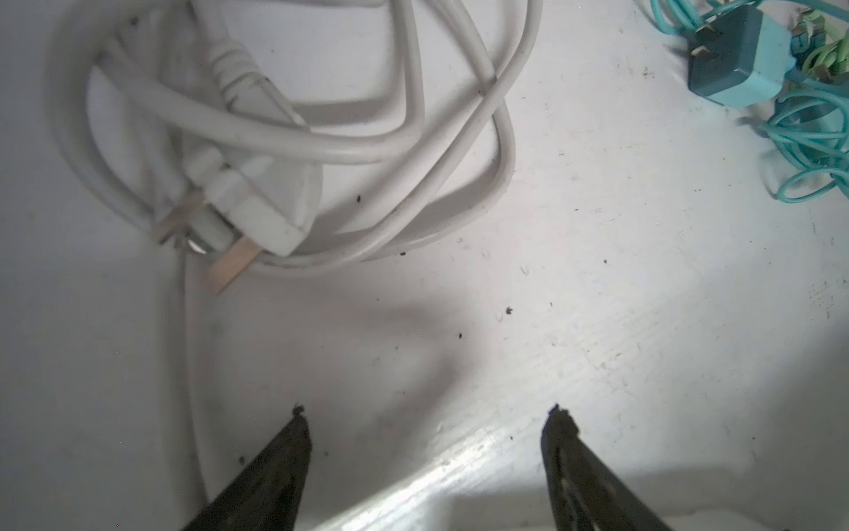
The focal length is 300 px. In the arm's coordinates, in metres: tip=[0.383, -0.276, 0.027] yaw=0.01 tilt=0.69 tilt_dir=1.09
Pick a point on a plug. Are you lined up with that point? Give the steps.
Plug: at (257, 202)
Where the gripper would land if it went straight down: (403, 412)
Offset right in the image: about -0.048 m
Offset up in the image: about 0.060 m
Image right, in the arm's axes = (cos(yaw), sin(yaw)) = (cos(0.01), sin(0.01)) = (1.000, 0.010)
Image up, in the arm's axes = (-sin(yaw), cos(yaw)) = (-0.010, 1.000)
Move = offset right * image right + offset up * image up = -0.048 * (1.000, 0.010) + 0.060 * (-0.010, 1.000) = (-0.049, 0.060) m
Target = tip + move = (0.383, -0.276) + (-0.049, 0.060) = (0.334, -0.216) m
Length of the move = sqrt((-0.049)^2 + 0.060^2) = 0.077 m
Lined up (within 0.02 m)? 0.077 >= 0.02, so no
